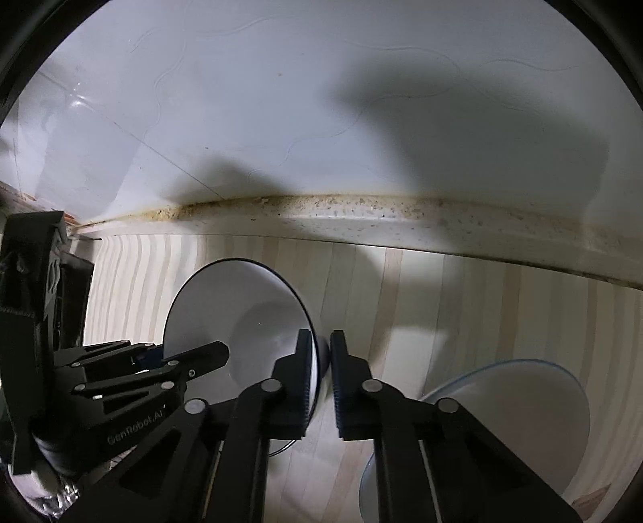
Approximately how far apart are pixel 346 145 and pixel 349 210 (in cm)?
4.2

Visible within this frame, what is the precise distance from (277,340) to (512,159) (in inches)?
6.97

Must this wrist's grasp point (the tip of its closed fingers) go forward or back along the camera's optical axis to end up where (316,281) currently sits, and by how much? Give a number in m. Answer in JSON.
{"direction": "forward", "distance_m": 0.048}

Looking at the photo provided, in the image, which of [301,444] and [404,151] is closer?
[404,151]

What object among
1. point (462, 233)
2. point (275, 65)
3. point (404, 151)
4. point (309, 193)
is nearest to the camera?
point (275, 65)

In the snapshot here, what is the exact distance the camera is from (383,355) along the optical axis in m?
0.150

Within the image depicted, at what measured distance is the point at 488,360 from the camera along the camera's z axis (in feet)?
0.410

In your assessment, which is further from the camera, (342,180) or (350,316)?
(350,316)

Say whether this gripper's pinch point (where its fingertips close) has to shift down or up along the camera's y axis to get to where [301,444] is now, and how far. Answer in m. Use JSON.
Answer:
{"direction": "down", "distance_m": 0.092}

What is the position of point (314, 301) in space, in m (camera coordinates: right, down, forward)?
(-0.003, 0.020, 0.175)

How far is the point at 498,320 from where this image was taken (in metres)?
0.128

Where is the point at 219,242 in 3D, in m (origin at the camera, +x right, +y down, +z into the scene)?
(-0.093, -0.028, 0.218)

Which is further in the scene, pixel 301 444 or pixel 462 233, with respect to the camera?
pixel 301 444

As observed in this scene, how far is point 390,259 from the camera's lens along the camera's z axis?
16.2 cm

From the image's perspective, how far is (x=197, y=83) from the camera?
71 millimetres

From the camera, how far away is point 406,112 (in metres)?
0.075

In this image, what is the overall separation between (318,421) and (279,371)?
0.095m

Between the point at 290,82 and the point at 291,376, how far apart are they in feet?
0.365

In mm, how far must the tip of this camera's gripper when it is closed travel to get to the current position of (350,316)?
40

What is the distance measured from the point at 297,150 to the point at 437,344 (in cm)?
14.0

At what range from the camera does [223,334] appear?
0.566 feet

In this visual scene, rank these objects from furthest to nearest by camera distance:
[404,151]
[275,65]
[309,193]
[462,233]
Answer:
[309,193] > [462,233] > [404,151] > [275,65]

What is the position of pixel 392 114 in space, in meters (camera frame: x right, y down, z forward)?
(0.028, -0.061, 0.078)

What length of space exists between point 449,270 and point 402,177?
7.2 cm

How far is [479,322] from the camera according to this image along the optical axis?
0.133 metres

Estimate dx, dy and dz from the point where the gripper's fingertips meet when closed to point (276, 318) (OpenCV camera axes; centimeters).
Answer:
(-3.0, -0.5, 3.8)

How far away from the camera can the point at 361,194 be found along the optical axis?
0.443ft
